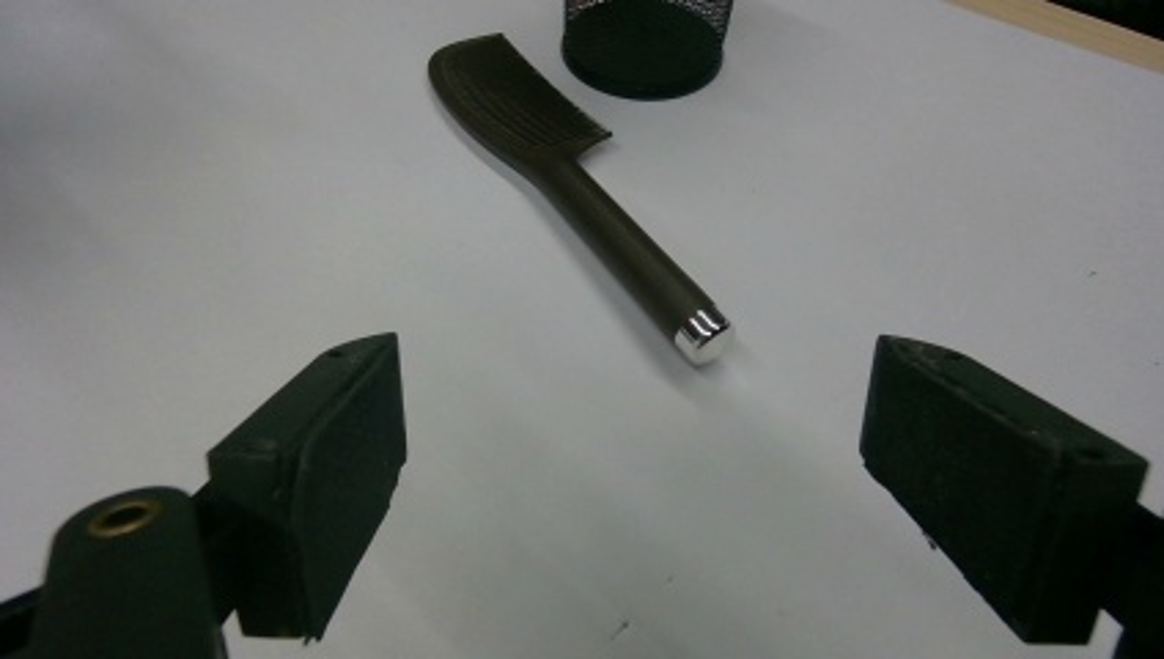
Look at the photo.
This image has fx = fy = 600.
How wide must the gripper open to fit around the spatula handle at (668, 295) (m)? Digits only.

0.017

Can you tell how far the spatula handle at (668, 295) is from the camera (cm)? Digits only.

19.7

